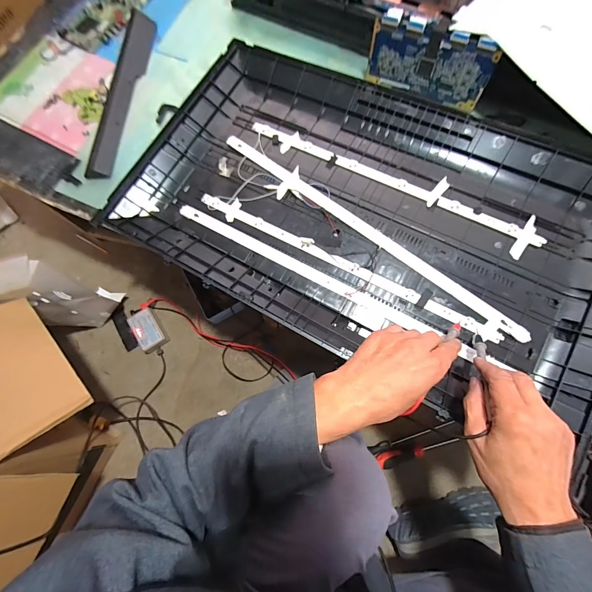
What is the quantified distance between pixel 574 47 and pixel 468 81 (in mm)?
153

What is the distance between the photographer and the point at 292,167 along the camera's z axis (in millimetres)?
519

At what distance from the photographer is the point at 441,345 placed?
33.6 centimetres

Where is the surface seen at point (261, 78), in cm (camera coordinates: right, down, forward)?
(-6.2, -39.3, 55.7)

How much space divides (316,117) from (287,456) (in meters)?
0.527

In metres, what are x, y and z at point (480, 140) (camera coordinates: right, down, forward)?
(0.279, -0.236, 0.468)

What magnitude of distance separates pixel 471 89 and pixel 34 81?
0.818m

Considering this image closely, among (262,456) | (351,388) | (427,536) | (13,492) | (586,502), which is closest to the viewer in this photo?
(262,456)

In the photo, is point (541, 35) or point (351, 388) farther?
point (541, 35)

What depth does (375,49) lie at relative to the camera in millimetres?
521

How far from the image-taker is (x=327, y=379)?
317 millimetres

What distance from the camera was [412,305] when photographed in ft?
1.434

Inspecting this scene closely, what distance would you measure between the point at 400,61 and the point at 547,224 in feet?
1.160

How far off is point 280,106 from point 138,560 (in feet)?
2.074

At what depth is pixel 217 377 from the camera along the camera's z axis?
72.9cm

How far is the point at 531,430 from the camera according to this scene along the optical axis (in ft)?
0.891

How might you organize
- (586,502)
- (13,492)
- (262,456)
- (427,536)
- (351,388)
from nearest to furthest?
(262,456) → (351,388) → (13,492) → (427,536) → (586,502)

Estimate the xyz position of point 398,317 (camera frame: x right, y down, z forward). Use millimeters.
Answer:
(146, 30, 437)

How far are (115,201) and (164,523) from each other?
459 millimetres

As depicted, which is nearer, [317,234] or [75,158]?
[317,234]

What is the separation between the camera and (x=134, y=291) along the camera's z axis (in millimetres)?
806

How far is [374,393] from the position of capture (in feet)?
0.981

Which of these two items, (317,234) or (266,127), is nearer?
(317,234)
